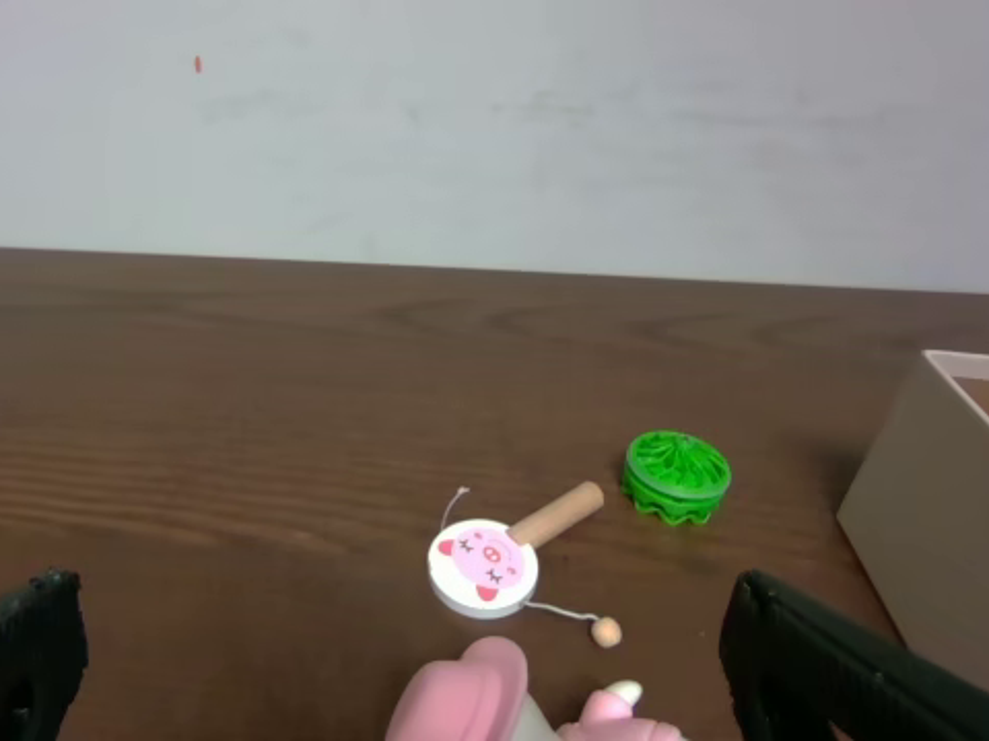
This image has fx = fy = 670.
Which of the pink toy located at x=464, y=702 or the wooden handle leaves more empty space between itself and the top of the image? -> The pink toy.
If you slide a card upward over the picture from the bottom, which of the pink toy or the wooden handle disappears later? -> The wooden handle.
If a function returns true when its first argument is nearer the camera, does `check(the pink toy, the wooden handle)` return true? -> Yes.
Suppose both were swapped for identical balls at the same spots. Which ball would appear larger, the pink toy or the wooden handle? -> The pink toy.
